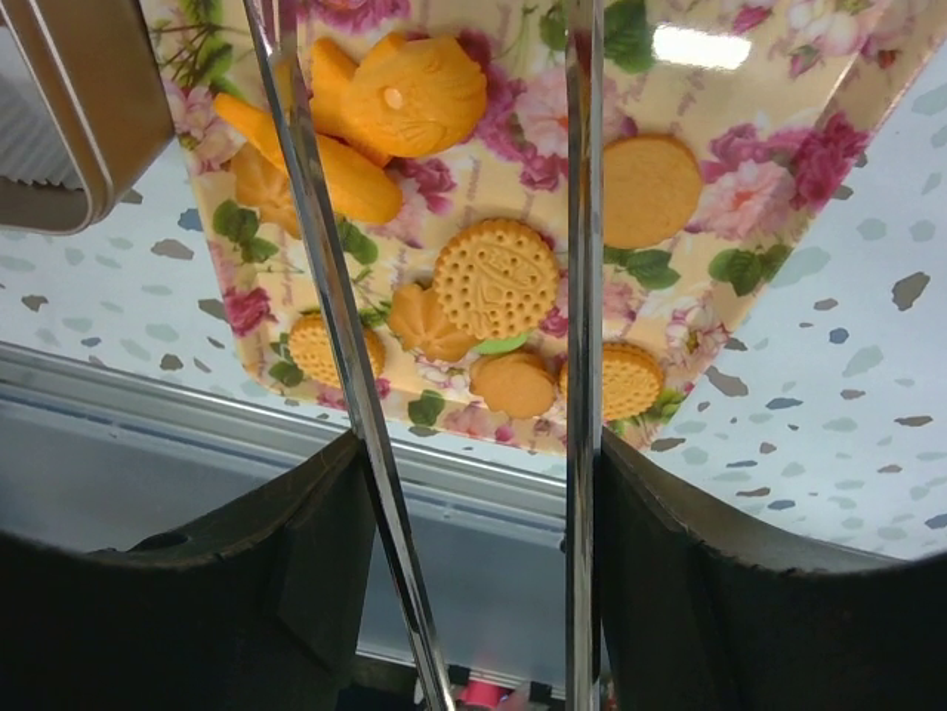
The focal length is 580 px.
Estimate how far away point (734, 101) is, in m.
0.174
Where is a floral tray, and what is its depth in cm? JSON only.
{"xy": [774, 88], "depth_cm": 17.0}
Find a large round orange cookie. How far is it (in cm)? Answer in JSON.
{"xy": [497, 270], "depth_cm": 21.8}
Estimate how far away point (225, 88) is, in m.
0.197
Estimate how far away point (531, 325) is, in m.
0.230
